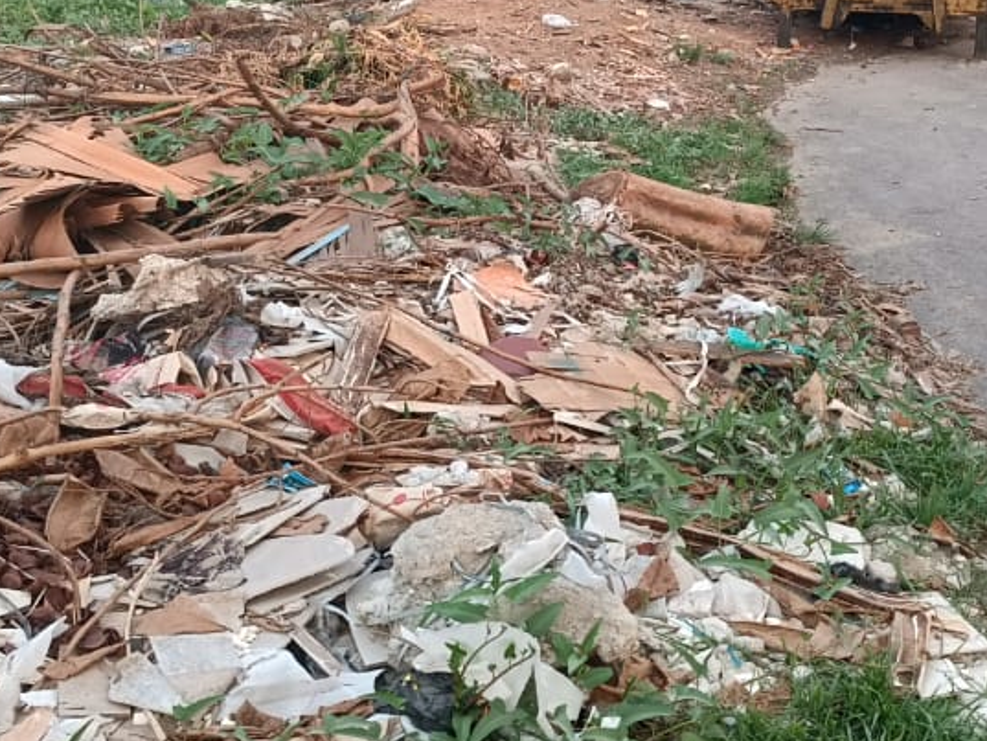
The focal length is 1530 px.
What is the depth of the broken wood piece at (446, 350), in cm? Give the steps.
Edges: (384, 318), (506, 389)
Actual size ≈ 45.6 cm
Size in pixels = √((506 - 384)² + (389 - 318)²) = 141 px
Depth = focal length × actual size / size in pixels = 1530 × 45.6 / 141 = 494.8 cm
